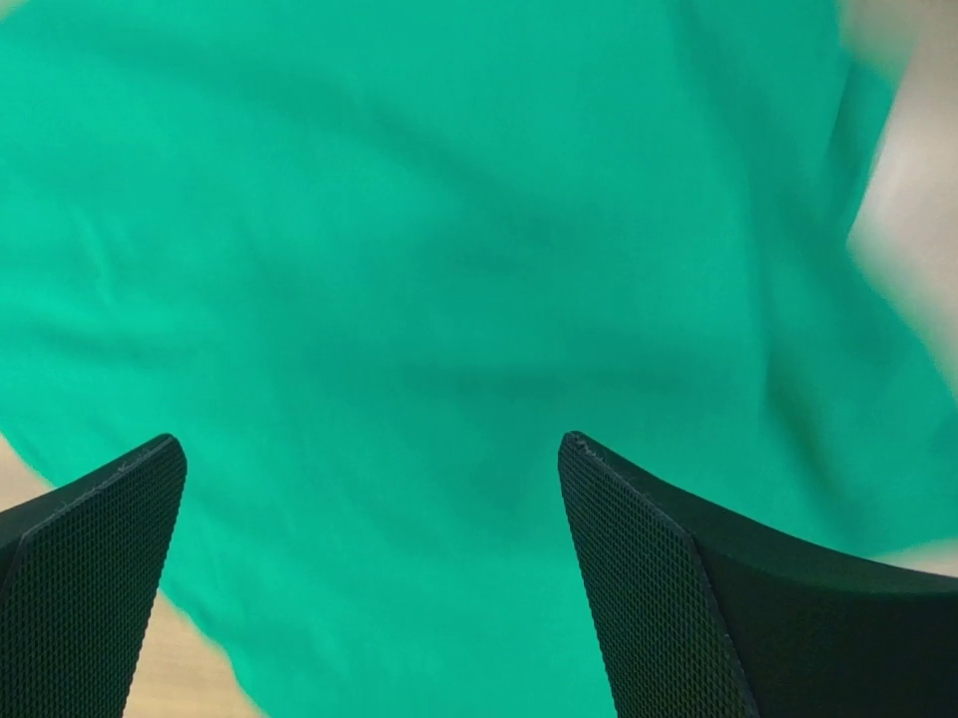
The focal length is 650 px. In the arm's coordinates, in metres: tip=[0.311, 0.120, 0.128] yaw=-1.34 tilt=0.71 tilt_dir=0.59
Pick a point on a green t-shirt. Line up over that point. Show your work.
Green t-shirt: pixel (365, 240)
Going straight down, the gripper lands at: (466, 356)
Error right in the picture ≈ -0.041 m
Error up in the picture ≈ 0.046 m
Picture right, in the arm's axes = (cos(yaw), sin(yaw)) = (cos(-1.34), sin(-1.34)) = (0.229, -0.973)
Picture up, in the arm's axes = (-sin(yaw), cos(yaw)) = (0.973, 0.229)
Move = error right × picture right + error up × picture up = -0.041 × (0.229, -0.973) + 0.046 × (0.973, 0.229) = (0.035, 0.050) m
New position = tip + move = (0.311, 0.120) + (0.035, 0.050) = (0.346, 0.170) m
Length of the move = √(0.035² + 0.050²) = 0.061 m
Lined up before moving (within 0.02 m)? 0.061 ≥ 0.02, so no
